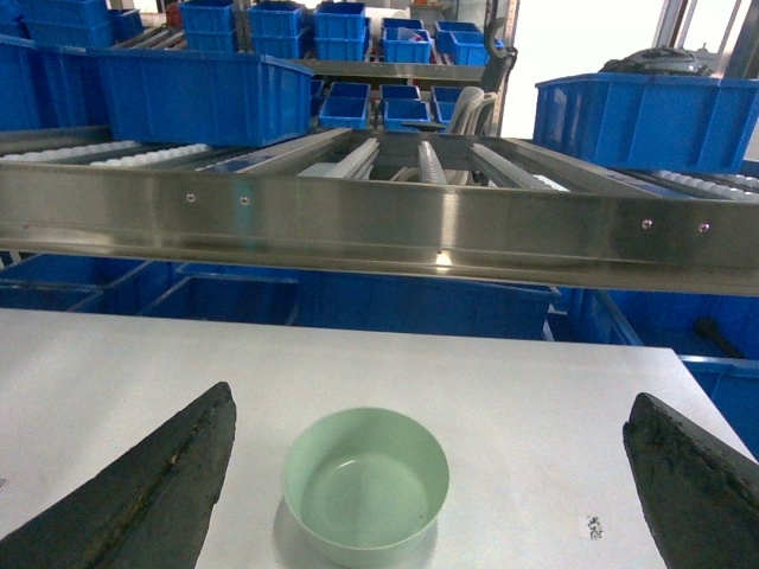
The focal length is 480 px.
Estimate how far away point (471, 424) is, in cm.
44.5
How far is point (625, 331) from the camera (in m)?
0.844
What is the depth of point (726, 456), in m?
0.079
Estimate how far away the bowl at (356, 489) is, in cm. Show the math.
Physical size ≈ 11.8 cm
Opposite edges: (308, 532), (425, 429)
Size in the image = √((425 - 308)² + (532 - 429)²) = 156 px
Distance from the camera = focal length × physical size / size in the image = 480 × 11.8 / 156 = 36.3 cm
